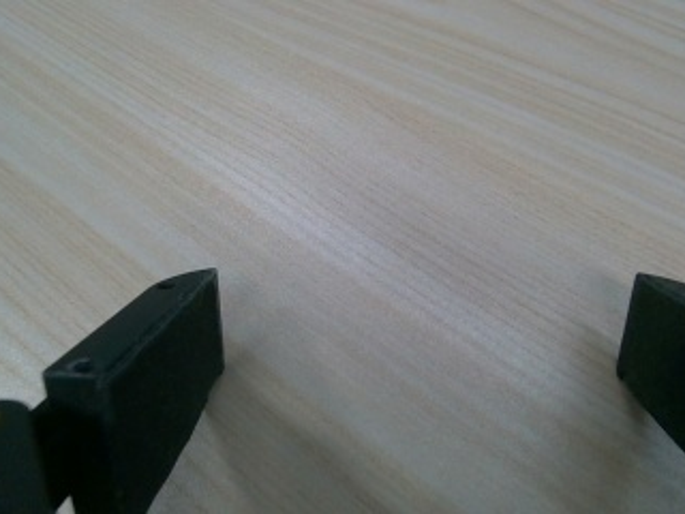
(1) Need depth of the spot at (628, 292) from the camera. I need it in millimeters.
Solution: 104 mm.
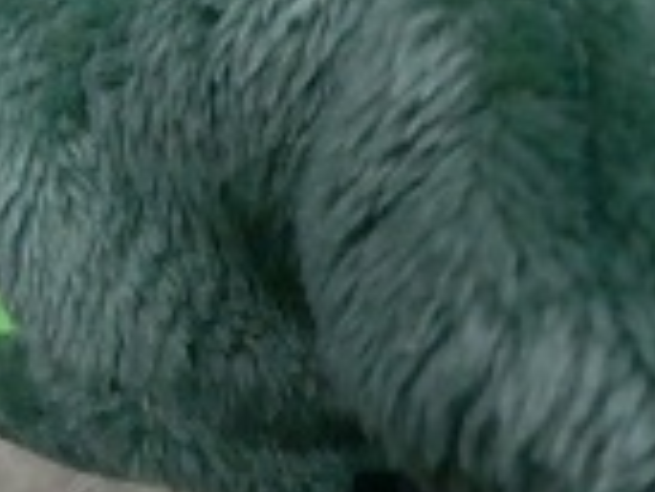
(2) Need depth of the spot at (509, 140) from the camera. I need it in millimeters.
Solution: 70 mm.
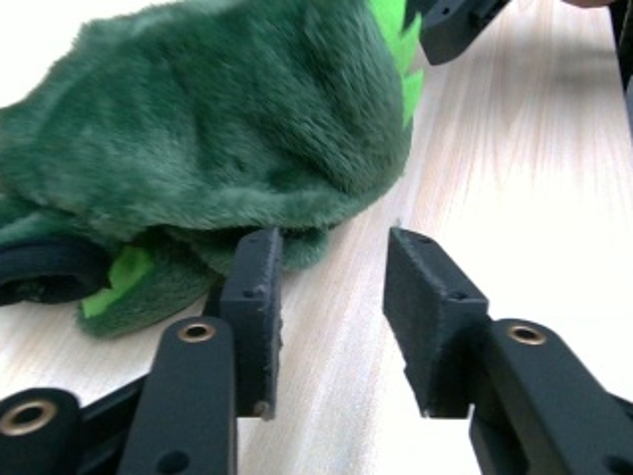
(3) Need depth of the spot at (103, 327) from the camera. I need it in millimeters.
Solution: 146 mm.
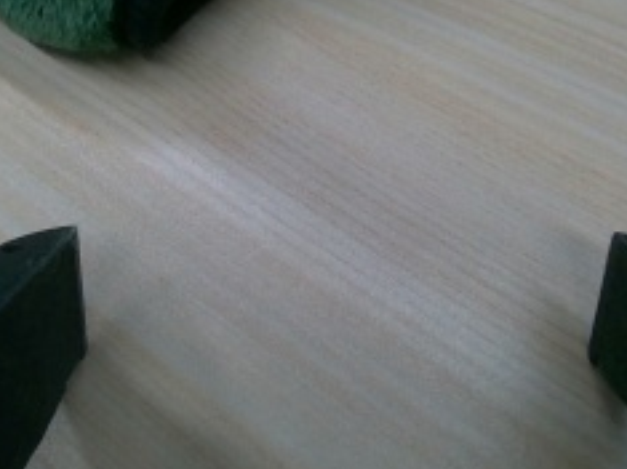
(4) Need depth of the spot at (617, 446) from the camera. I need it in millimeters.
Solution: 98 mm.
